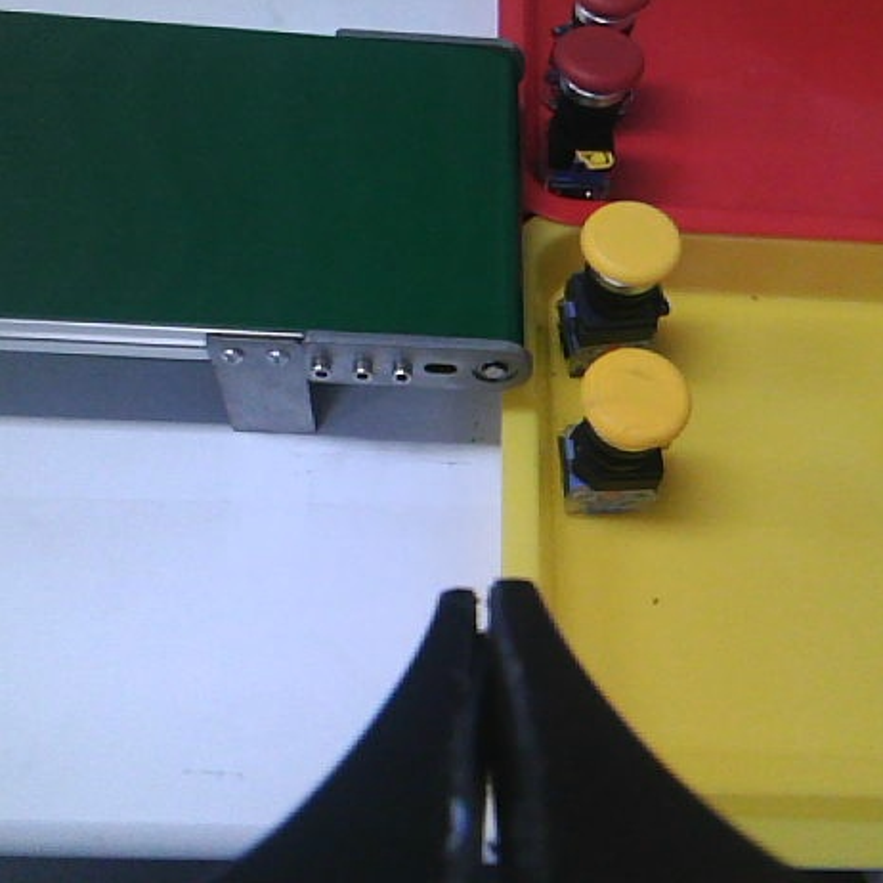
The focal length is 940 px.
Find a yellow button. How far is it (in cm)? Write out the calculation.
Location: (633, 394)
Opposite edges: (581, 399), (689, 399)
Apparent span = 689 - 581 = 108 px
Actual span: about 3.6 cm
Depth = focal length * actual span / apparent span = 940 * 3.6 / 108 = 31.3 cm
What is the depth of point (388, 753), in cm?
7.7
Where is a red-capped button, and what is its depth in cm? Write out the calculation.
Location: (599, 60)
Opposite edges: (554, 45), (639, 74)
Apparent span = sqrt((639 - 554)^2 + (74 - 45)^2) = 90 px
Actual span: about 3.8 cm
Depth = focal length * actual span / apparent span = 940 * 3.8 / 90 = 39.7 cm
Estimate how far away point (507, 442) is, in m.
0.361
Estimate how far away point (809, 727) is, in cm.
33.9
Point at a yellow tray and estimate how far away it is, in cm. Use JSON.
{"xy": [841, 625], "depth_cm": 35.8}
